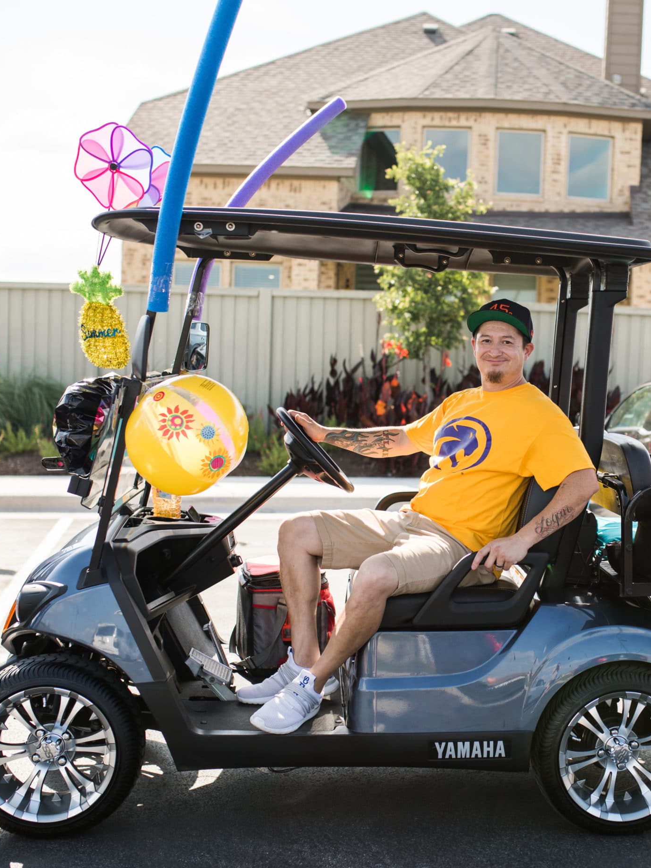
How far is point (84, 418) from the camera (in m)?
2.777
